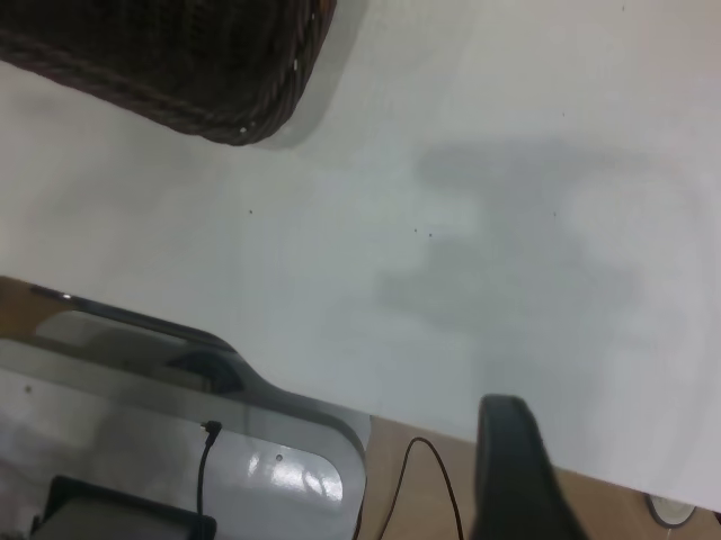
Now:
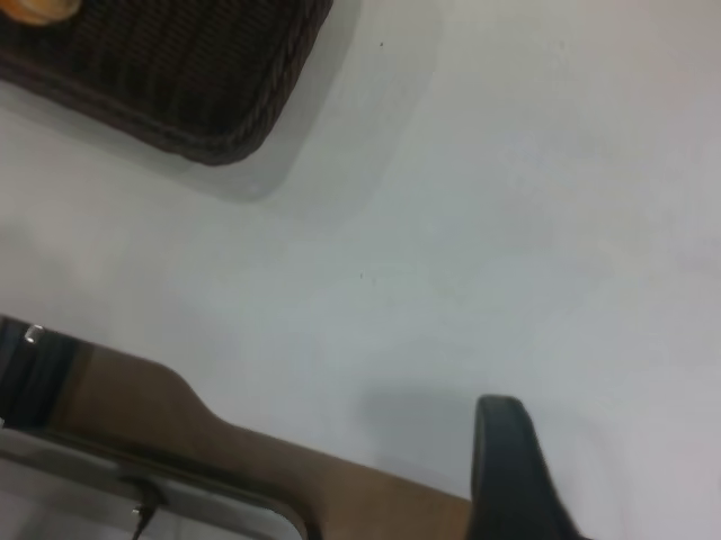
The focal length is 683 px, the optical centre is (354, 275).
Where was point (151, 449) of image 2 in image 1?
hidden
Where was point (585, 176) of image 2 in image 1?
[689, 92]
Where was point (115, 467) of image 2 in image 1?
[182, 346]
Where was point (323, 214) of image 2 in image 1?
[370, 158]
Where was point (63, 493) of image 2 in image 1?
[135, 389]
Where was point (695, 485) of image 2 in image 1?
out of view
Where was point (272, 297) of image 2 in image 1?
[318, 257]
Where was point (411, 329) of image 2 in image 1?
[474, 286]
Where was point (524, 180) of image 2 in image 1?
[613, 102]
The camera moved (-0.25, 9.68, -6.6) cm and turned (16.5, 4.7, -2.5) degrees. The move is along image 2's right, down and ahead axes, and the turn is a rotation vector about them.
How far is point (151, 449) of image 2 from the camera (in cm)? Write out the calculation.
Same point in image 1: hidden, so can't triangulate
Estimated depth ≈ 128.4 cm
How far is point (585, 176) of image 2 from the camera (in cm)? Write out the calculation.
Same point in image 1: (689, 92)
Lens distortion: small
Corrected for the turn = (689, 92) rotated by (-16.5, -4.7, 2.5) degrees = (616, 308)
Disparity in y = 308 − 176 = 132 px
Pixels from centre = 308 − 275 = 33 px
Depth = (focal length × move down − pixels from centre × move ahead) / disparity = (683 × 9.68 − 33 × (-6.6)) / 132 = (6611.44 − (-217.8)) / 132 = 6829.24 / 132 = 51.7 cm
